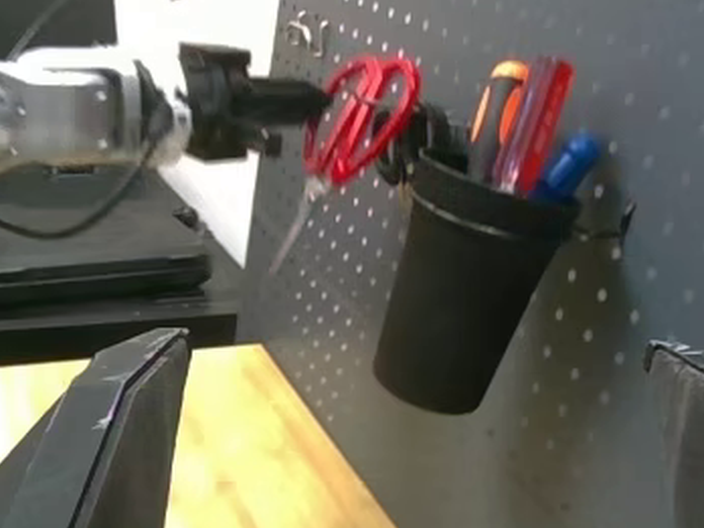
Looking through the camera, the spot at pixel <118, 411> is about 9.5 centimetres away.
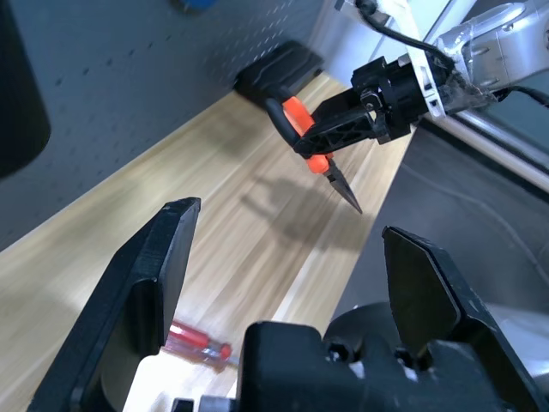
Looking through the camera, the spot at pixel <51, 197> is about 30.7 centimetres away.
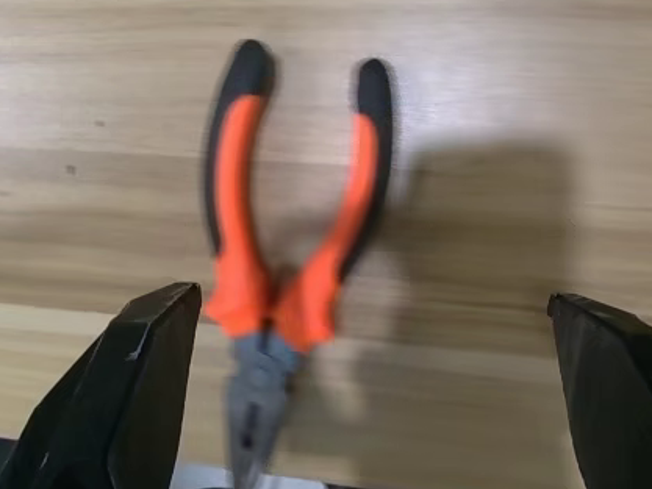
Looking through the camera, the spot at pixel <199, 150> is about 21.1 centimetres away.
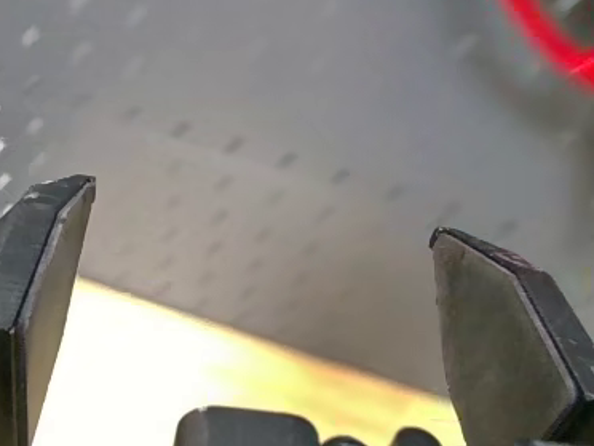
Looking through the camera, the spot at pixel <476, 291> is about 10.9 centimetres away.
